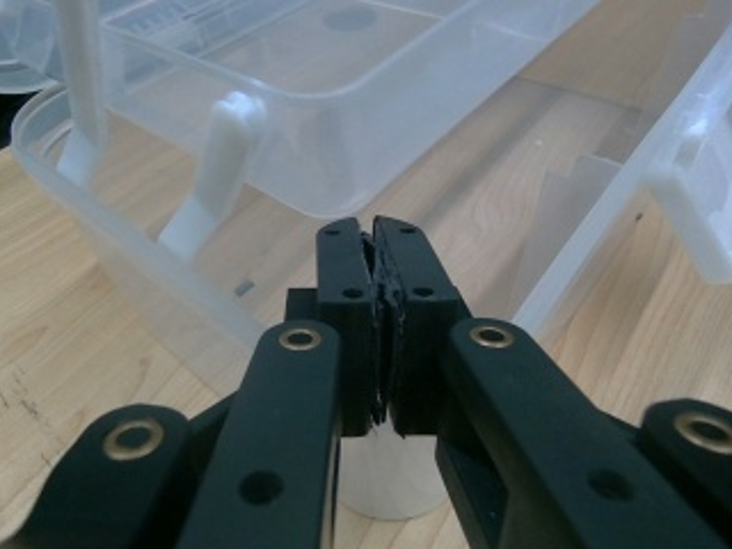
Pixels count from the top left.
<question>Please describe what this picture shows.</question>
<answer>The picture shows a black robotic gripper with its jaws together in front of translucent plastic containers with white plastic parts, resting on a light wooden surface.</answer>
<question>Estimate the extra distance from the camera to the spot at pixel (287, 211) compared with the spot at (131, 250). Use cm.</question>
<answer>15.3 centimetres</answer>
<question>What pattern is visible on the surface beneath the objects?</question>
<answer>The surface displays a light brown wood grain pattern.</answer>
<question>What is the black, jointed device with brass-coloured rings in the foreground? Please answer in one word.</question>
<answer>Gripper</answer>
